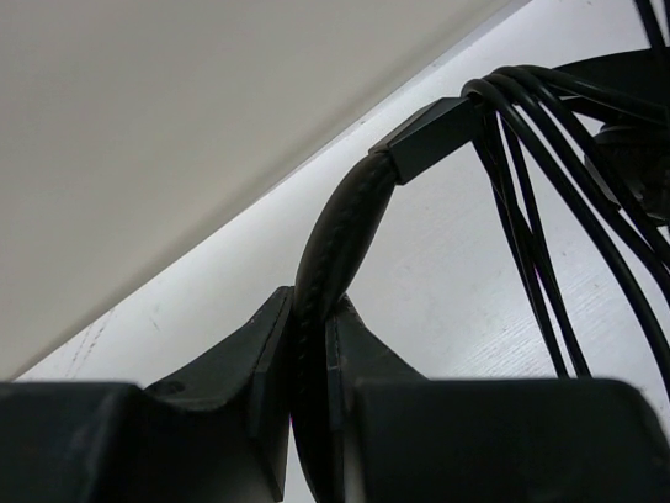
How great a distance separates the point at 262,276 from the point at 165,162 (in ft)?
0.58

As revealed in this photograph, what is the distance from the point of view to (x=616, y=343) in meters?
0.46

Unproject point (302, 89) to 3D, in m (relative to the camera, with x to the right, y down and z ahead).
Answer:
(-0.040, -0.199, 0.588)

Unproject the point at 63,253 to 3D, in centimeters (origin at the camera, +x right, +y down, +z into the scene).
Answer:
(-31.6, 0.2, 55.9)

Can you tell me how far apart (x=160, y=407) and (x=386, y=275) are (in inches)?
20.41

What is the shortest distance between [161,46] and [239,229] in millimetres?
253

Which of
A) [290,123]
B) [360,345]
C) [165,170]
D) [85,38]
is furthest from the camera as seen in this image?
[290,123]

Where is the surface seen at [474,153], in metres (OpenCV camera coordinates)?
(0.171, -0.120, 0.585)

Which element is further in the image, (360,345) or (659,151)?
(659,151)

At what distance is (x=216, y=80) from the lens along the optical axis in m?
0.51

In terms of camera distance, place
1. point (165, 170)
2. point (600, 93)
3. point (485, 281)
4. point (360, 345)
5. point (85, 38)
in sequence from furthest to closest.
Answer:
point (165, 170), point (485, 281), point (85, 38), point (600, 93), point (360, 345)

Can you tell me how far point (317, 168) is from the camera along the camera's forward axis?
2.121 ft

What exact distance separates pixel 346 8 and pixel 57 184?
1.206 feet

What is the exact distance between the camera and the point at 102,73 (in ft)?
1.45

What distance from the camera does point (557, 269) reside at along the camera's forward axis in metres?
0.50

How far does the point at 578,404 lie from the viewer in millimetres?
36

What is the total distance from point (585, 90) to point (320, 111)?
1.769 ft

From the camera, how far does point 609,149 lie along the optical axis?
0.13 metres

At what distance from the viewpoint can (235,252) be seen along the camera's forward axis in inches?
24.78

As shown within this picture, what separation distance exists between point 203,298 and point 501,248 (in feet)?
1.20

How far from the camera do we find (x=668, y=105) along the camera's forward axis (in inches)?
4.54

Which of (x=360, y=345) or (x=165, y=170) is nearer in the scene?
(x=360, y=345)
